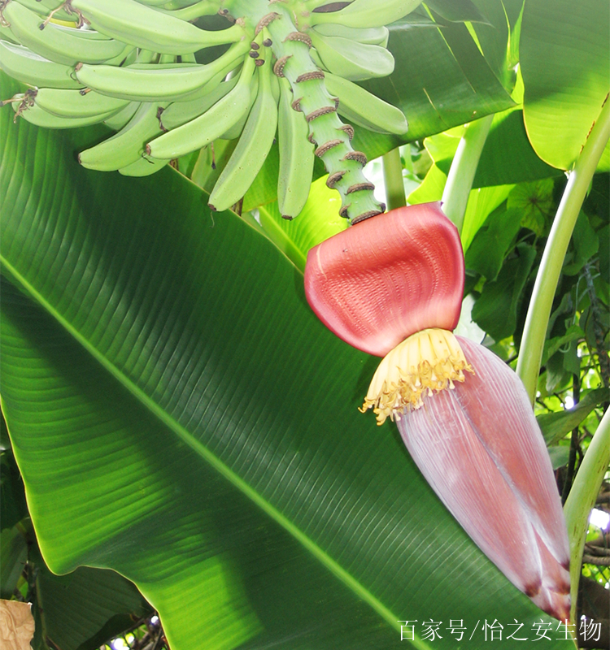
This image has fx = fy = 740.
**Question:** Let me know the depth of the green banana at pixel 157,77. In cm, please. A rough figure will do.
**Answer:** 58 cm

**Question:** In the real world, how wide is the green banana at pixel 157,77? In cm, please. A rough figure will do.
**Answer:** 3 cm

